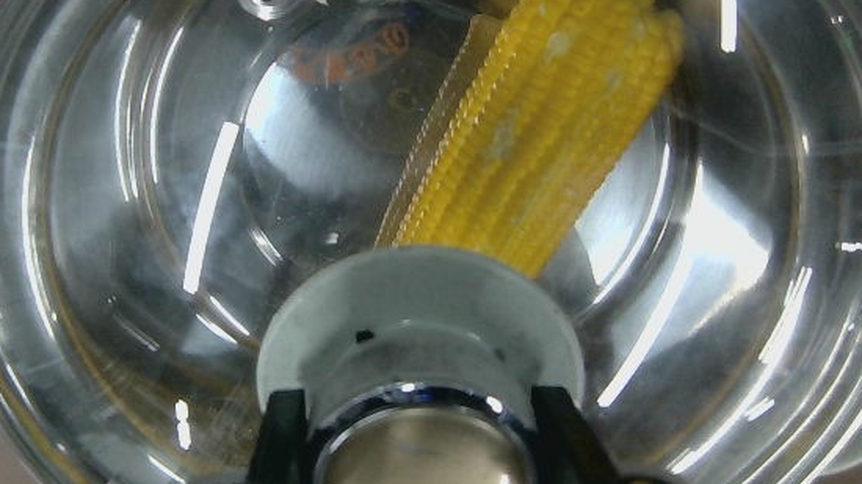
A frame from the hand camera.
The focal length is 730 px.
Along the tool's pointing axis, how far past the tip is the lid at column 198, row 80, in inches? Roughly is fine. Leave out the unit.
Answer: 4
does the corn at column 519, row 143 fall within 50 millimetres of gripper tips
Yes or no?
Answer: No
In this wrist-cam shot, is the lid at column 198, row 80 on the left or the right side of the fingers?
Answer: left
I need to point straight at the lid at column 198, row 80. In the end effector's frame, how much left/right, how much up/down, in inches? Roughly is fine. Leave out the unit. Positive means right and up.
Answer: [-3, 3]
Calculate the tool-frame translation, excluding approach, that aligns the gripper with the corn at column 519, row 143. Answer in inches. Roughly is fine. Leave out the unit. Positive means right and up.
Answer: [1, 2]
